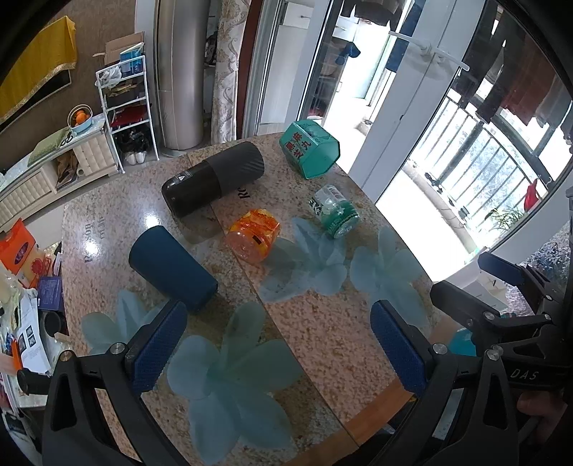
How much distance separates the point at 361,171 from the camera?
2.758 feet

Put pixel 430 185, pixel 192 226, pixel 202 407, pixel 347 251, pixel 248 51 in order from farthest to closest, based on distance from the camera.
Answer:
pixel 430 185 > pixel 248 51 > pixel 347 251 > pixel 192 226 > pixel 202 407

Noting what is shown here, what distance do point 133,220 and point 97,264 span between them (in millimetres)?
107

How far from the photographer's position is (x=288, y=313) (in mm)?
309

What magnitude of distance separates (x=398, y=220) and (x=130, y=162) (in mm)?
2211

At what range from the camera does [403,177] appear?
1991mm

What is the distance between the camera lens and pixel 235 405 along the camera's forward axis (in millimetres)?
224

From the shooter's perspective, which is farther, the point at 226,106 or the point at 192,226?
the point at 226,106

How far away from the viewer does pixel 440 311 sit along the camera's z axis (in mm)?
356

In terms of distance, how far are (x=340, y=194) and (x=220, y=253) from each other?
8.89 inches

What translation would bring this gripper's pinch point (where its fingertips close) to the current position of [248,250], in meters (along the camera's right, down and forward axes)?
(-0.048, -0.018, 0.177)

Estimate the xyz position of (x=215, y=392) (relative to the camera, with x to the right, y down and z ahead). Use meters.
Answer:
(-0.088, 0.203, 0.229)

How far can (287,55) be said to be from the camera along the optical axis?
3.886 feet

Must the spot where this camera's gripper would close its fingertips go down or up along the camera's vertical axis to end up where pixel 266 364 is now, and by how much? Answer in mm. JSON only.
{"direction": "down", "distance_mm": 137}

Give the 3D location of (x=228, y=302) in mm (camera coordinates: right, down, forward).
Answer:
(-77, 92, 301)

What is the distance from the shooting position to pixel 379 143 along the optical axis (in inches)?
27.81

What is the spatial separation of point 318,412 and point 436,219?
2.163 metres

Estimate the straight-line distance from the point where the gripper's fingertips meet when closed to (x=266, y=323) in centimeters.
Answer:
18.7

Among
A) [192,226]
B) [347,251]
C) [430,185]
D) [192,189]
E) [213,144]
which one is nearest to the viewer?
[192,189]

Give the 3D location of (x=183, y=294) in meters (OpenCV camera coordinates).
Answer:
(-0.119, 0.068, 0.241)

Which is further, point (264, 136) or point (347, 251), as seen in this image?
point (264, 136)

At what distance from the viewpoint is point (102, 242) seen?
0.298 m

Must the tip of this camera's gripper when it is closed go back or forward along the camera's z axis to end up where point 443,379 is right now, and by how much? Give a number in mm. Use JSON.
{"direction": "back", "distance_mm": 84}

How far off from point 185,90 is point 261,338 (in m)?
1.567

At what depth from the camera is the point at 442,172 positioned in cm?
185.4

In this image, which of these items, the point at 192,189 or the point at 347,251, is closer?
the point at 192,189

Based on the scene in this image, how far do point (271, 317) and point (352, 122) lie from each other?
2.549 meters
